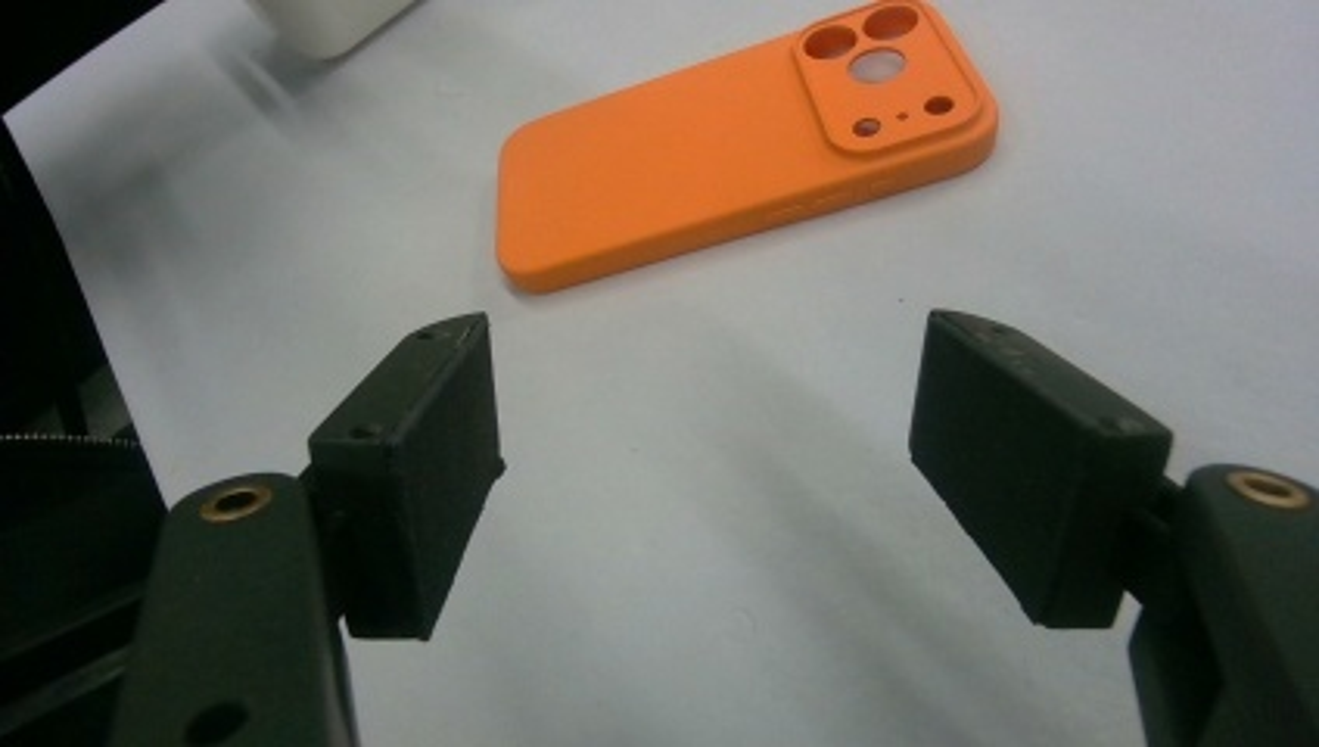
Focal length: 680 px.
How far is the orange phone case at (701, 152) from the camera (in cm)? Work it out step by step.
True size ≈ 15.0 cm
Opposite edges: (498, 214), (975, 71)
Size in the image = sqrt((975 - 498)^2 + (214 - 71)^2) = 498 px
Distance from the camera = focal length * true size / size in the image = 680 * 15.0 / 498 = 20.5 cm
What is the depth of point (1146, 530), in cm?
6.9
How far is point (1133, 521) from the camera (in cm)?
7.0
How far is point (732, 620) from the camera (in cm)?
14.6
